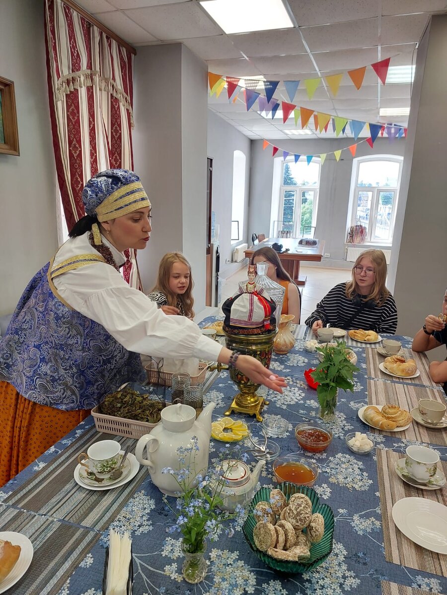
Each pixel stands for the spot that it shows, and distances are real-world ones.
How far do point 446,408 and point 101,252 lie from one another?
4.30 ft

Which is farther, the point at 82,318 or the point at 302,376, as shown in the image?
the point at 302,376

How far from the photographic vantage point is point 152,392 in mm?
1453

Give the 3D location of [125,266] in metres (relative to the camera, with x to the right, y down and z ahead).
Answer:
(-0.90, -0.29, 3.64)

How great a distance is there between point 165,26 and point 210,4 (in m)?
0.54

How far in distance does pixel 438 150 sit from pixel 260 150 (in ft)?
21.4

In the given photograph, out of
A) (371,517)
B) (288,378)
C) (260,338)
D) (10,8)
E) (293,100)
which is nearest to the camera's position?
(371,517)

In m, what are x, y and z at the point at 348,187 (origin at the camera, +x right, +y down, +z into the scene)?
(2.75, -2.42, 8.67)

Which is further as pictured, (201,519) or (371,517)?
(371,517)

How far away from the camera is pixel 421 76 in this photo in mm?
3127

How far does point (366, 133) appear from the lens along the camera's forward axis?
25.3 ft

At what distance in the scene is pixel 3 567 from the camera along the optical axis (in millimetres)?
730

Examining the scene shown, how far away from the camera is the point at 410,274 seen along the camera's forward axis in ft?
11.2

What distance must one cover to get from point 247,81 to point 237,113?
1871mm

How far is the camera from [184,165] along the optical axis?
381cm

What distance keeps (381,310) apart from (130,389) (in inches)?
71.1

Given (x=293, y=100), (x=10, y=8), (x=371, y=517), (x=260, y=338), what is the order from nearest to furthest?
1. (x=371, y=517)
2. (x=260, y=338)
3. (x=10, y=8)
4. (x=293, y=100)

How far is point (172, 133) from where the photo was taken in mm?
3729

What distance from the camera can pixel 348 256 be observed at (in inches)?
357

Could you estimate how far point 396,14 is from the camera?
287 cm

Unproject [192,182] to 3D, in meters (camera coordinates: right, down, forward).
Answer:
(-0.32, -1.18, 4.05)

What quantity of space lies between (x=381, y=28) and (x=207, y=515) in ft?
12.0

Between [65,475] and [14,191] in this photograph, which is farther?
[14,191]
